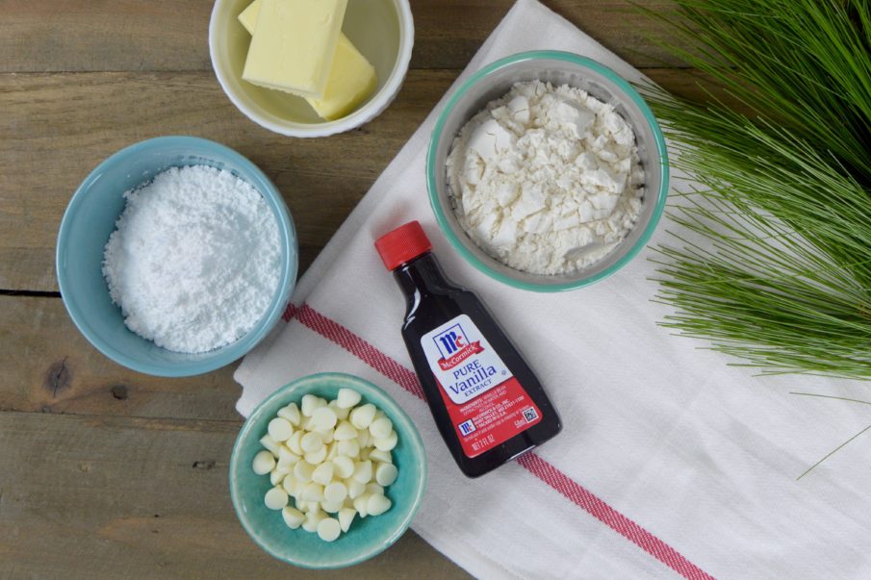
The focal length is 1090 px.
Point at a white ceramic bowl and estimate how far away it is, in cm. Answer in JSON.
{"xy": [361, 26], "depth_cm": 52.7}
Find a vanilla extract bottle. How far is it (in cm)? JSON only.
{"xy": [465, 362], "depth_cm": 51.1}
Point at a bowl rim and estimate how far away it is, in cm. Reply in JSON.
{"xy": [626, 93], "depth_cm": 48.6}
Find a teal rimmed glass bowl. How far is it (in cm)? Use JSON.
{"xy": [552, 75], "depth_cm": 50.0}
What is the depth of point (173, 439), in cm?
53.9
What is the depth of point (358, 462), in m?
0.504
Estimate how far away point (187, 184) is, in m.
0.508
